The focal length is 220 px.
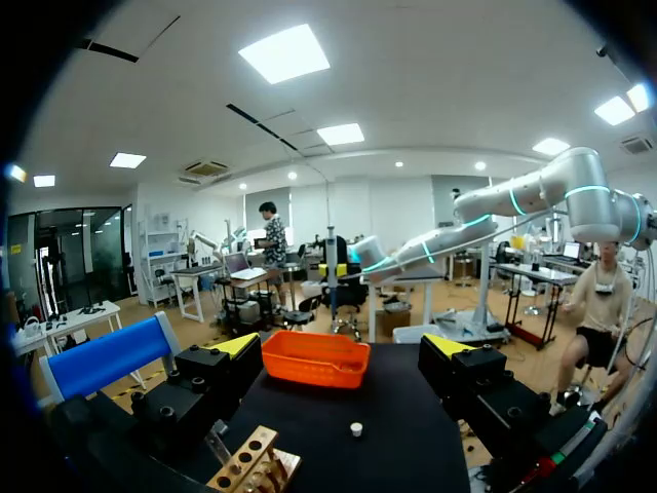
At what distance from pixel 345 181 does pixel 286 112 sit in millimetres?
3228

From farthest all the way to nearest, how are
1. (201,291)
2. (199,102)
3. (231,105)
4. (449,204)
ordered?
(449,204), (201,291), (231,105), (199,102)

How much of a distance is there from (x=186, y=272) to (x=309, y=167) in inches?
120.33

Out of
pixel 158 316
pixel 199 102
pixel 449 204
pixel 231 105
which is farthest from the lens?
pixel 449 204

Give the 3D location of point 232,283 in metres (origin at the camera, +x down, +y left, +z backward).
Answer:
(0.260, 1.016, -1.895)

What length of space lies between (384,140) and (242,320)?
341.1 cm

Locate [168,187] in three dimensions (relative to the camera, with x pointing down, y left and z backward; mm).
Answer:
(-1589, 3900, -3675)

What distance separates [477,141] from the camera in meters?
2.71

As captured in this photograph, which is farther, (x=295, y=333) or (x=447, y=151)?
(x=447, y=151)

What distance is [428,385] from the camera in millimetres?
456

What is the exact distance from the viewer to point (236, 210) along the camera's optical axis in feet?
19.87

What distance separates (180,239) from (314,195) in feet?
11.79

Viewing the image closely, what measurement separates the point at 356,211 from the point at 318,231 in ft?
3.64

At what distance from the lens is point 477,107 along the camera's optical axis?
174.0 cm

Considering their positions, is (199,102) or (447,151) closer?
(199,102)

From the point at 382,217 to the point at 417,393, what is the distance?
16.421 ft

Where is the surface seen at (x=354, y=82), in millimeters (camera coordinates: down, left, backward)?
(-1714, -153, -1637)

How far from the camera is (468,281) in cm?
410.0

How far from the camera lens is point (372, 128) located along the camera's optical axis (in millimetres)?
2742

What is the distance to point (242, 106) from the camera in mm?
1803

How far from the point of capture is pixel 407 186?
5.01 m

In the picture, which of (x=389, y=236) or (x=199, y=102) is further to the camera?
(x=389, y=236)

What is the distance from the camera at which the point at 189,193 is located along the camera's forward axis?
429.4 centimetres
